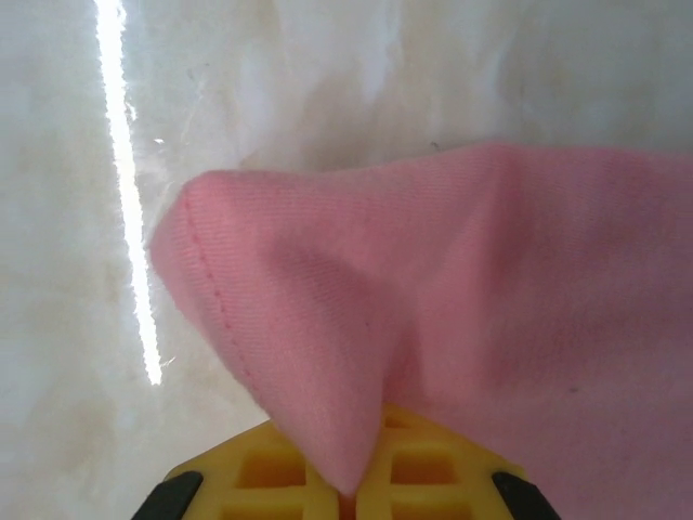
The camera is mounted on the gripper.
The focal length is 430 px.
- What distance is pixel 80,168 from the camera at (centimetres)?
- Depth: 8.5 centimetres.
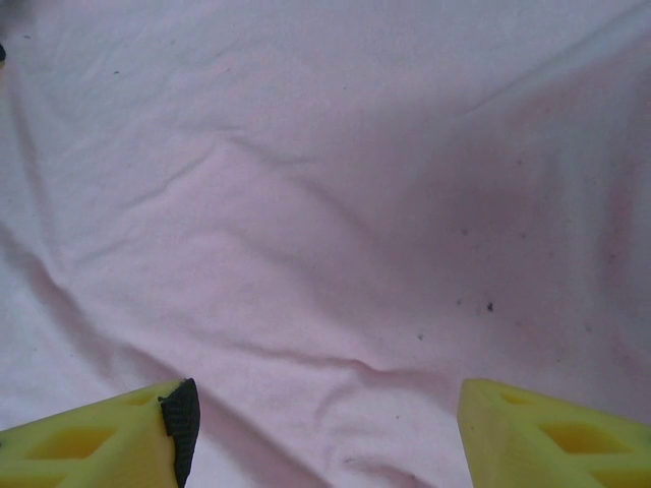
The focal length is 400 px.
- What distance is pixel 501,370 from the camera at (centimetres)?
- Depth: 14.2 centimetres.
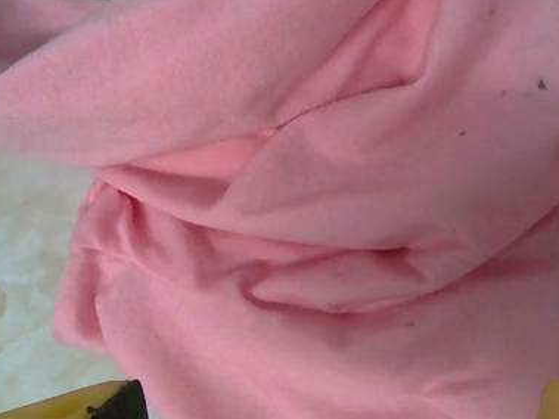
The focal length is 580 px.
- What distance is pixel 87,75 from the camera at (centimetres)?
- Depth: 19.0 centimetres.
